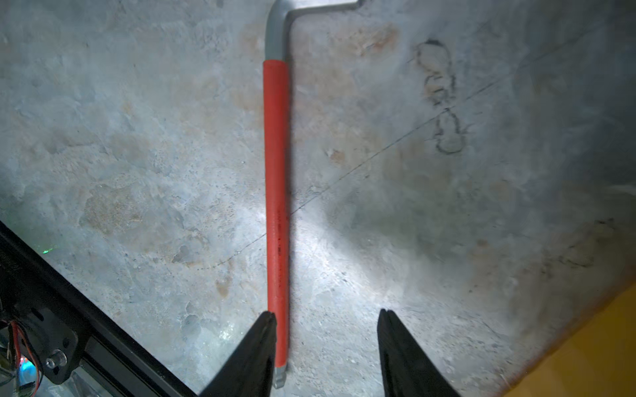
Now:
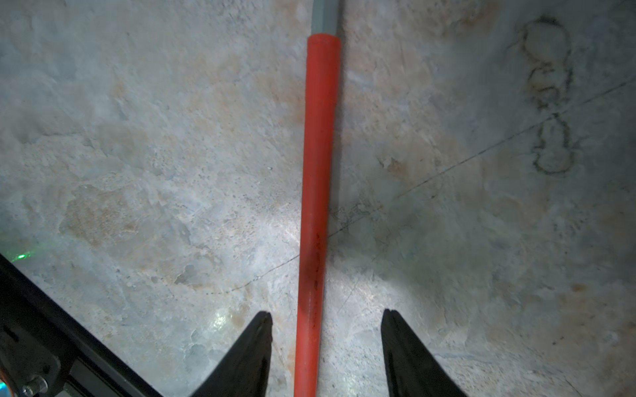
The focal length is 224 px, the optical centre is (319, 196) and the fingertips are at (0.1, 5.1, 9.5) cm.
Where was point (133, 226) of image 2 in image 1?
[138, 216]
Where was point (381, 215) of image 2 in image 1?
[329, 194]
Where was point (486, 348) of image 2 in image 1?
[419, 299]
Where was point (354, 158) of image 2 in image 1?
[305, 150]
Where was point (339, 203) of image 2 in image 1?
[296, 187]
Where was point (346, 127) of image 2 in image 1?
[298, 127]
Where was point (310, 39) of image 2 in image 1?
[264, 64]
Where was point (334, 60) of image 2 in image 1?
[283, 78]
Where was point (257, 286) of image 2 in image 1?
[237, 259]
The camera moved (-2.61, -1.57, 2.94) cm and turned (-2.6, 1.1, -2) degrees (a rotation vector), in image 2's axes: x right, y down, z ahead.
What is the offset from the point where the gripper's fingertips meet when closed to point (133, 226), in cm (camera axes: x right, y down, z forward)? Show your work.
Match in image 1: (138, 216)
Lens distortion: small
Without the rotation = (138, 216) rotated by (2.6, -1.1, 2) degrees = (131, 200)
Parallax in y = 200 - 226 = -26 px
Pixels from centre = 200 - 196 = 4 px
Depth = (focal length * move down - pixels from centre * move ahead) / parallax = (224 * (-1.57) - 4 * 2.94) / (-26) = (-351.68 - 11.76) / (-26) = -363.44 / (-26) = 14.0 cm
Right of the camera ≈ -11.7 cm
Down from the camera ≈ 1.7 cm
Offset = (right, down, depth) - fingertips = (-11.7, 1.7, 14.0) - (0.1, 5.1, 9.5) = (-11.8, -3.4, 4.5) cm
Between the fingers? no
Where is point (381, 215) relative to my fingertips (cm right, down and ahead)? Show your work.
Match in image 1: (329, 194)
Lens distortion: small
Without the rotation = (329, 194) rotated by (2.6, -1.1, 2) degrees = (325, 184)
Parallax in x = 325 - 381 = -56 px
Pixels from centre = 325 - 319 = 6 px
Depth = (focal length * move right - pixels from centre * move ahead) / parallax = (224 * (-2.61) - 6 * 2.94) / (-56) = (-584.64 - 17.64) / (-56) = -602.28 / (-56) = 10.8 cm
Right of the camera = (x - centre x) * depth / focal length = (381 - 319) * 10.8 / 224 = 3.0 cm
Down from the camera = (y - centre y) * depth / focal length = (215 - 196) * 10.8 / 224 = 0.9 cm
Offset = (right, down, depth) - fingertips = (3.0, 0.9, 10.8) - (0.1, 5.1, 9.5) = (2.9, -4.2, 1.3) cm
Between the fingers? no
